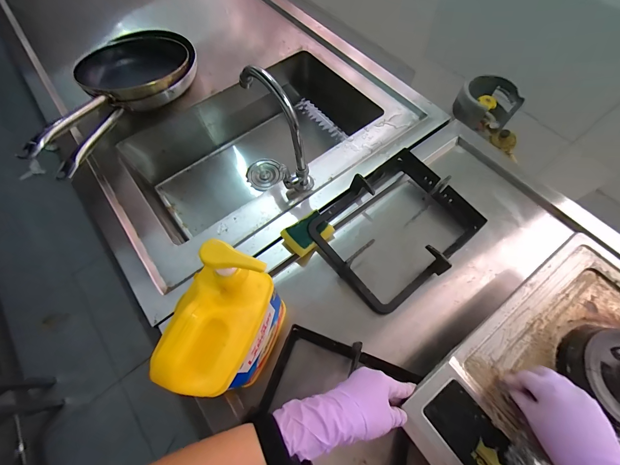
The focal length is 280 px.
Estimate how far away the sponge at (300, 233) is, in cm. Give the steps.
Opposite edges: (286, 248), (326, 222)
Physical span ~ 9.4 cm
Span in the image = sqrt((326 - 286)**2 + (248 - 222)**2) = 48 px
Distance = focal length * physical span / span in the image = 280 * 9.4 / 48 = 54.8 cm
